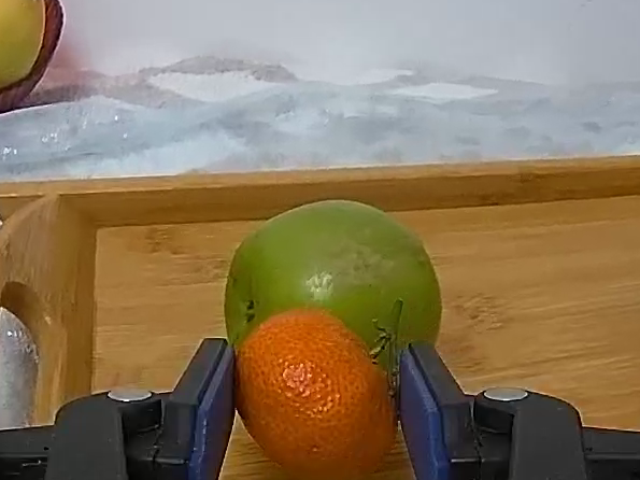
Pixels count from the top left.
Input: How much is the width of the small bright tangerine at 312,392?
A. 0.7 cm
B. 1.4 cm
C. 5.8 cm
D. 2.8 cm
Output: D
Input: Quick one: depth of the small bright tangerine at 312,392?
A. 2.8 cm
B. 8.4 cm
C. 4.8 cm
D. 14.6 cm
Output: D
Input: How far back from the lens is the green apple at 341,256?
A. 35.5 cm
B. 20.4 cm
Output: B
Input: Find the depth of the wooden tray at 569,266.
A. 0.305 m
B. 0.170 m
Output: A
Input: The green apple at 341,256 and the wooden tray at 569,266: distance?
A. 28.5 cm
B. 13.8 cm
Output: B
